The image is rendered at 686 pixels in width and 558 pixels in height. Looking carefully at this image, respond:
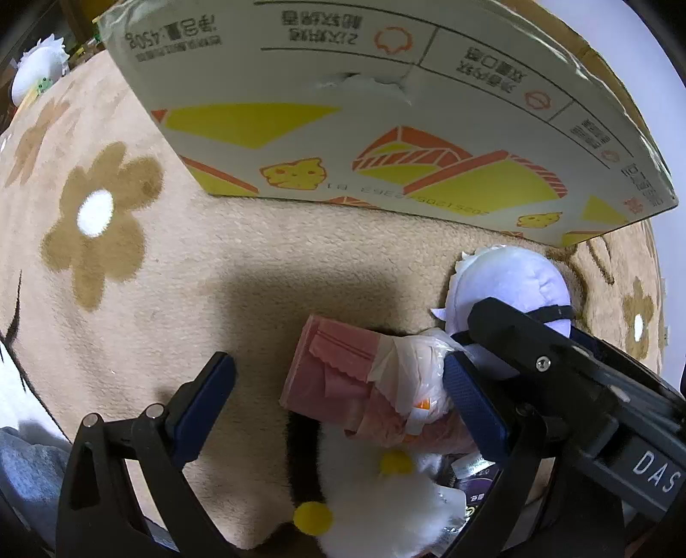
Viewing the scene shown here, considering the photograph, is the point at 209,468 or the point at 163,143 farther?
the point at 163,143

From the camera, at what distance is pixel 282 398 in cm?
9.4

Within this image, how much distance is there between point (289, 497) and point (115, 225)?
16.0 centimetres

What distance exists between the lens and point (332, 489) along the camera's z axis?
0.094 m

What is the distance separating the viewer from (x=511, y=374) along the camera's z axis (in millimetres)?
90

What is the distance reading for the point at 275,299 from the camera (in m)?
0.105

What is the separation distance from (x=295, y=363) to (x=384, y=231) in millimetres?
67

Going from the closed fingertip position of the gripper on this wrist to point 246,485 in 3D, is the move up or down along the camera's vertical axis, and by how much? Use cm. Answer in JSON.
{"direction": "down", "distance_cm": 6.0}

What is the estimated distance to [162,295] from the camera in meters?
0.098

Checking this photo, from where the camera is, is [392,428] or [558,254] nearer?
[392,428]

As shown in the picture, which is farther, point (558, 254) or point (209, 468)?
point (558, 254)

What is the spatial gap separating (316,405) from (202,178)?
0.322ft

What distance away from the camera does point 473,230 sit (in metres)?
0.123

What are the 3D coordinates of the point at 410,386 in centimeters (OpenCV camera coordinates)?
(2.8, 4.1, 9.5)

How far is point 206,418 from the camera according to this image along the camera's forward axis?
0.245ft

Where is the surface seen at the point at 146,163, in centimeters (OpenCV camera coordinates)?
(-10.7, -6.5, 10.6)

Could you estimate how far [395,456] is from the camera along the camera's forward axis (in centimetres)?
9.4

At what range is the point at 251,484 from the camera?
9.0 cm

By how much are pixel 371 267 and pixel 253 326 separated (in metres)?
0.055

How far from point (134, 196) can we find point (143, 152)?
0.030 meters

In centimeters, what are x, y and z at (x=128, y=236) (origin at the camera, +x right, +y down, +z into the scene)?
(-10.5, -2.2, 10.0)

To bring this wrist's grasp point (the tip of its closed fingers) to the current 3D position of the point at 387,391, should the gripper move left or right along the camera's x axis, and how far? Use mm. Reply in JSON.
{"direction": "right", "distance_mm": 19}

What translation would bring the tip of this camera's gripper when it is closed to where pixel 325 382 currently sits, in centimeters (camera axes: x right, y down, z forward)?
(-0.5, 0.4, -3.6)

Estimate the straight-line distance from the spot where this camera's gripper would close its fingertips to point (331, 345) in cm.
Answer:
3.5
